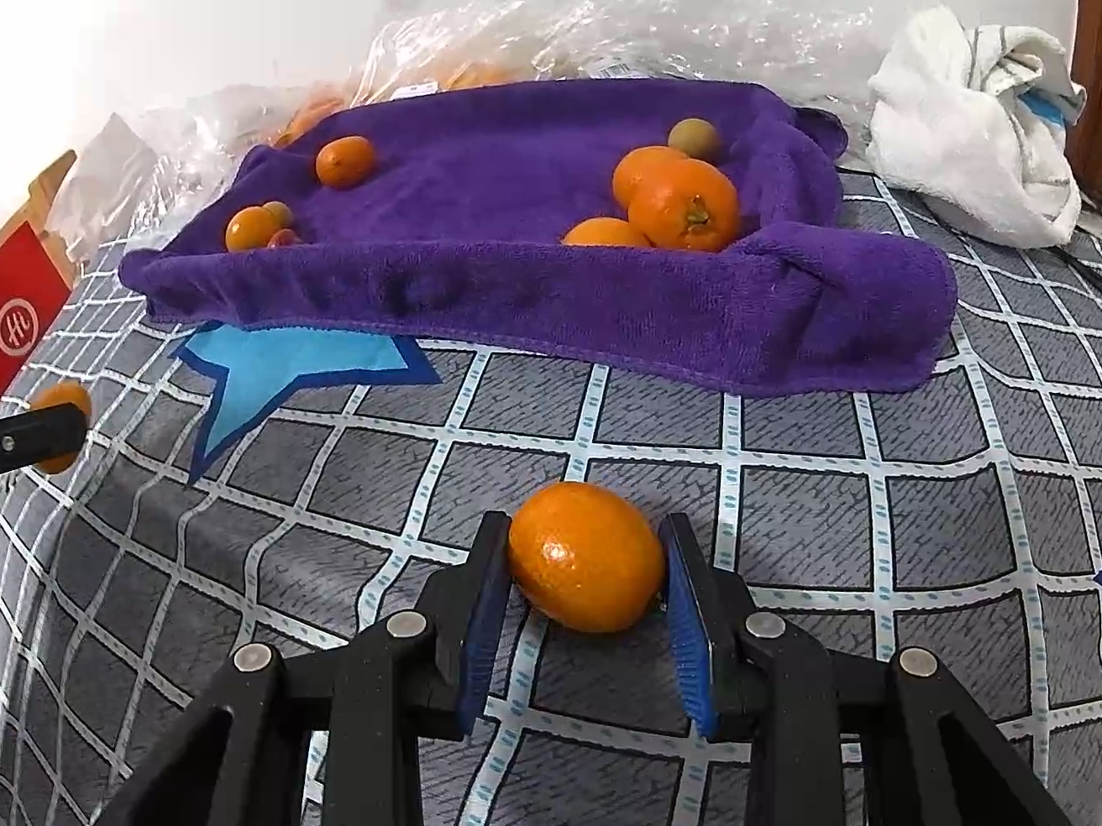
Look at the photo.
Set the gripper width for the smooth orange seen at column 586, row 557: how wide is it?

Probably around 1.3 in.

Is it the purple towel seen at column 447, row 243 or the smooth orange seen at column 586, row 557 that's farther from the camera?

Farther: the purple towel

